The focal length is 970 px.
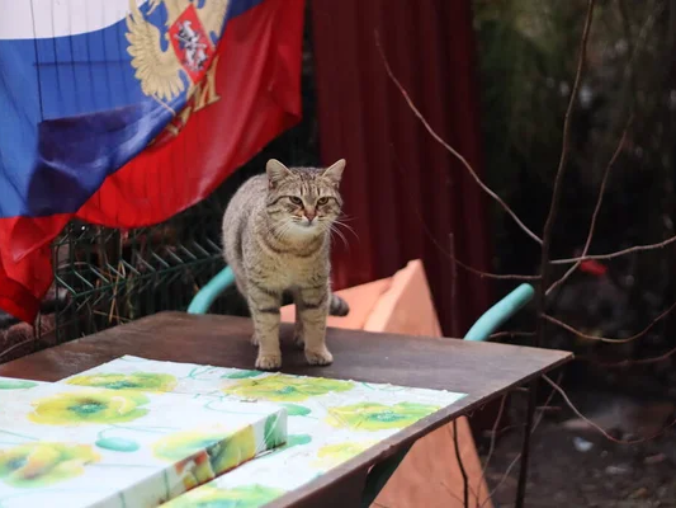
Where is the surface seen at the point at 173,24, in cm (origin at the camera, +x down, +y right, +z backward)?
(-55, -40, -232)

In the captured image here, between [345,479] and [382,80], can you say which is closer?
[345,479]

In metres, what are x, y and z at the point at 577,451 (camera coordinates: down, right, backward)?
(0.73, 0.89, -3.60)

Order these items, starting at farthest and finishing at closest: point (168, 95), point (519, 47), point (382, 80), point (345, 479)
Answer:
point (519, 47)
point (382, 80)
point (168, 95)
point (345, 479)

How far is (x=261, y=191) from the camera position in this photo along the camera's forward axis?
2.32 metres

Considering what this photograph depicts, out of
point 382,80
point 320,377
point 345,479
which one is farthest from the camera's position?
point 382,80

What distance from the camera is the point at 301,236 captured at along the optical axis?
6.93 ft

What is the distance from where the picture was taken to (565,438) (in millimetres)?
3701

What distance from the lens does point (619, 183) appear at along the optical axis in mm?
4728

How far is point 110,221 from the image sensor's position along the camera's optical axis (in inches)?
90.4

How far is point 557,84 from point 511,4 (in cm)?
43

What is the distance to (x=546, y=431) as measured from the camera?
12.4 feet

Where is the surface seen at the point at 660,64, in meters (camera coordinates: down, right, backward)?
(-0.79, 1.34, -4.04)

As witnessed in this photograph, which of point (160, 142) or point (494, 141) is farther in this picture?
point (494, 141)

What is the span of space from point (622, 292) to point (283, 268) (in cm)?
307

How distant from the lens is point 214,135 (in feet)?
8.24

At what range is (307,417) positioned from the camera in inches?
62.3

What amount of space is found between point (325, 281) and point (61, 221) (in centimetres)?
58

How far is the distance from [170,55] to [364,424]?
1176mm

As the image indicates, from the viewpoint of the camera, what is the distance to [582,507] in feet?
10.5

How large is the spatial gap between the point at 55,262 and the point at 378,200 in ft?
3.65

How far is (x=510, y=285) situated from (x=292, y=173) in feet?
8.29

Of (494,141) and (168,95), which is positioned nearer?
(168,95)
